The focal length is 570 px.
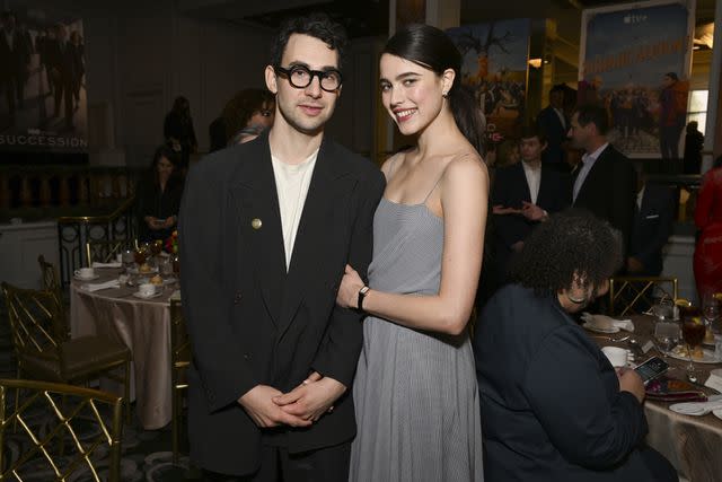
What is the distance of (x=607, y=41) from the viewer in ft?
21.0

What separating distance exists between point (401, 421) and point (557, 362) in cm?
43

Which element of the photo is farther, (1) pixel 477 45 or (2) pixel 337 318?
(1) pixel 477 45

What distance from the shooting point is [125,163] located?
10102 millimetres

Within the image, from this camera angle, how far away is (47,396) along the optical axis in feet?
4.91

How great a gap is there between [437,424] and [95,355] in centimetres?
237

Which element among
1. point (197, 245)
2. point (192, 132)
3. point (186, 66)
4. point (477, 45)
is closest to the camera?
point (197, 245)

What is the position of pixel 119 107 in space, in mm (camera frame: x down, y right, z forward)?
(-2352, -4276, 10117)

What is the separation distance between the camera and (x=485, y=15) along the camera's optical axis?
376 inches

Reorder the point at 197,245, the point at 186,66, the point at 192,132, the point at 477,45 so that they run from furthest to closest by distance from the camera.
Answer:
the point at 186,66 → the point at 192,132 → the point at 477,45 → the point at 197,245

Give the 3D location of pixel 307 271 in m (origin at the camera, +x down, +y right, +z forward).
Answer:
(0.07, -0.13, 1.38)

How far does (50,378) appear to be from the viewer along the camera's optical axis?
3.07 m

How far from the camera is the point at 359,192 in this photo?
1.46 m

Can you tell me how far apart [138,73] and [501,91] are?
21.1 feet

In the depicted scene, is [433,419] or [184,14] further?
[184,14]

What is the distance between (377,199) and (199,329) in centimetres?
55

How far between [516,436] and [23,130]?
890 centimetres

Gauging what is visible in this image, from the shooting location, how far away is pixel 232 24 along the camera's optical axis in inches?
416

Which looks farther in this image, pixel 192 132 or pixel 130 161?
pixel 130 161

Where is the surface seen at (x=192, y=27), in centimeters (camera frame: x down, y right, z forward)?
(-364, -288, 977)

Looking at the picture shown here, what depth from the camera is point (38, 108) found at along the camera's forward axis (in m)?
8.41

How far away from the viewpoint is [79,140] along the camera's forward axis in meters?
8.91

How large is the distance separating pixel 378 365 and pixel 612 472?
2.31 ft
